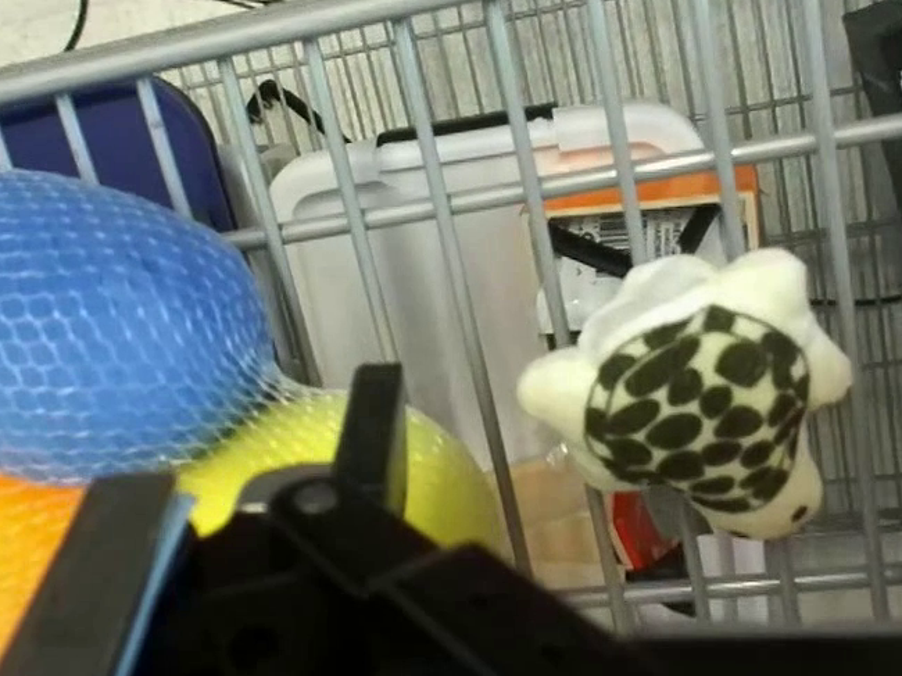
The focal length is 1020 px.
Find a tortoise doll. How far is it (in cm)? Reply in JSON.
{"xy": [693, 407], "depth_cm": 19.2}
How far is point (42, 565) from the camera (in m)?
0.206
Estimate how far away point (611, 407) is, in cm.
19.8
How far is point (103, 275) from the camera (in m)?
0.188
